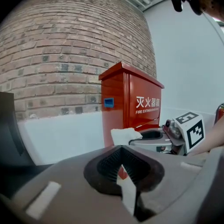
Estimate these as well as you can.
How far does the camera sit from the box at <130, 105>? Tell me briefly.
The box at <130, 105> lies at roughly 21.1 cm from the camera.
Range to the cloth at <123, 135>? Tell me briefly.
Along the camera's viewing axis, the cloth at <123, 135> is 16.0 cm out.
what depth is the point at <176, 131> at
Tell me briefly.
In camera coordinates, the point at <176, 131> has a depth of 11.0 cm.
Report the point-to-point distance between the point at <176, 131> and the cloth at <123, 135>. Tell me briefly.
The estimated distance from the cloth at <123, 135> to the point at <176, 131> is 13.2 cm.
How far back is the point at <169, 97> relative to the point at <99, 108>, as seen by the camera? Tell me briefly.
The difference in camera distance, the point at <169, 97> minus the point at <99, 108>, is 23.4 cm.
